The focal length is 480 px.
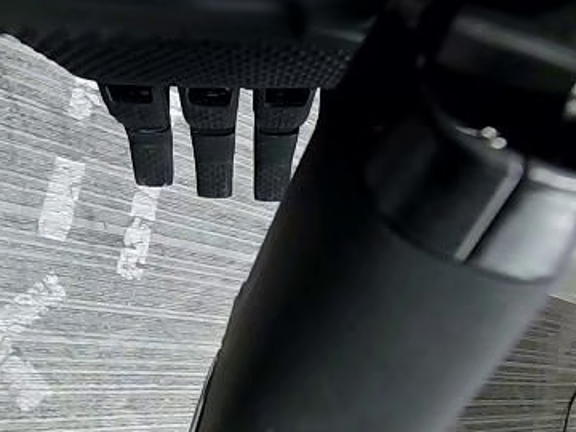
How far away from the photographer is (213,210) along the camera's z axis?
0.78 m

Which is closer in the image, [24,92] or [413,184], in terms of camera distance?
[413,184]

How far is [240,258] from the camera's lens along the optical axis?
0.81 metres

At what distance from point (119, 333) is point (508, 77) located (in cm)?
69.4

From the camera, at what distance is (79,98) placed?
626mm

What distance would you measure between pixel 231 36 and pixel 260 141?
0.09 meters

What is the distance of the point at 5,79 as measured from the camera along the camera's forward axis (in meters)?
0.56

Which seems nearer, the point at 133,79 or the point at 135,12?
the point at 135,12

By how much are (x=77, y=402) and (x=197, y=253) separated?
27.4cm

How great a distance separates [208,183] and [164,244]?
0.56 meters

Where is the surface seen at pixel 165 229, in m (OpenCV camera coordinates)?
(-0.188, 0.021, 0.717)

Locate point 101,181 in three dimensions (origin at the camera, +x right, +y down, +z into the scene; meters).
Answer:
(-0.261, -0.049, 0.649)

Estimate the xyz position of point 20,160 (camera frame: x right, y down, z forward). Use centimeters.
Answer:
(-33.6, -7.0, 57.4)

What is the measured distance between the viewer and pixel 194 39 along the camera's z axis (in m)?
0.06

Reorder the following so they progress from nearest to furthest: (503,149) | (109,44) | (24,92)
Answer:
(503,149)
(109,44)
(24,92)

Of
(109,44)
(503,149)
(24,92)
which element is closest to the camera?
(503,149)

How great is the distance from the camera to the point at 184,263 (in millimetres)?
739

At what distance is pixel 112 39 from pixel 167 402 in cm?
72.7

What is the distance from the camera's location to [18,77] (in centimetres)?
57.3

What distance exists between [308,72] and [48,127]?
0.61 m

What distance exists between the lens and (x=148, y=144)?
0.501ft

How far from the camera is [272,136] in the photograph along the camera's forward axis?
5.61 inches

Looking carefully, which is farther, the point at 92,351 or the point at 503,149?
the point at 92,351
